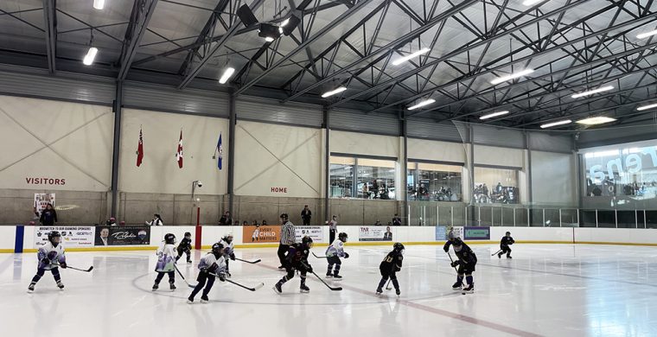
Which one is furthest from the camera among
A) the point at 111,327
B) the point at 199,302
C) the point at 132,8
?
the point at 132,8

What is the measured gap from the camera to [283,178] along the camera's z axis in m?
27.4

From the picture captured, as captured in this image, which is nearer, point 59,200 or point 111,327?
point 111,327

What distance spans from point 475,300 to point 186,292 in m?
5.48

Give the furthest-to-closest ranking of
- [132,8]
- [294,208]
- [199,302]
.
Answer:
1. [294,208]
2. [132,8]
3. [199,302]

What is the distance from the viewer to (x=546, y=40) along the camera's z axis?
17.7m

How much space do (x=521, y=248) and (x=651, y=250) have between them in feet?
21.5

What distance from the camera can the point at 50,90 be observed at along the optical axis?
73.7ft

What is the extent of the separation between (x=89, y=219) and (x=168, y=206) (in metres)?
3.61

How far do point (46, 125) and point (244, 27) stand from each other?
11.7 meters

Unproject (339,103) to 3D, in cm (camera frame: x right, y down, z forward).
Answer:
(62, -376, 2745)

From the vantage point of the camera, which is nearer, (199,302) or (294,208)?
(199,302)

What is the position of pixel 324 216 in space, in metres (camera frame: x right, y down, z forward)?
(-0.23, 2.82, 28.02)

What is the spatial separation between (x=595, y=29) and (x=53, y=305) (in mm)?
20888

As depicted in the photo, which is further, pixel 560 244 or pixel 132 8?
pixel 560 244

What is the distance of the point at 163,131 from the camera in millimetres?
24656

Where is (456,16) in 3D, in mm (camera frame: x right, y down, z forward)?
(4890, -5818, 18266)

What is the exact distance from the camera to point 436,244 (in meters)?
26.9

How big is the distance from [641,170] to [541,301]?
22.1m

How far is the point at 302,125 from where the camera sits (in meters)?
28.4

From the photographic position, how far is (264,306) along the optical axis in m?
7.93

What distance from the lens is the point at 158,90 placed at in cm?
2467

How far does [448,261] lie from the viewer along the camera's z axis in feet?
54.6
